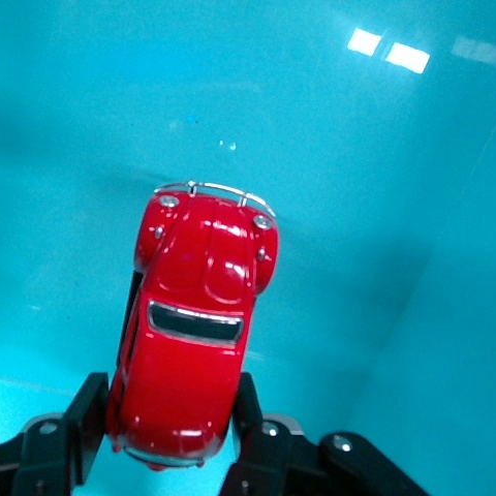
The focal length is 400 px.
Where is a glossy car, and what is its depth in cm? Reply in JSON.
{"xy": [208, 237], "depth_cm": 12.6}
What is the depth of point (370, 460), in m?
0.100
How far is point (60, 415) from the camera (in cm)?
13.0
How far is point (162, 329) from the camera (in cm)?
12.3
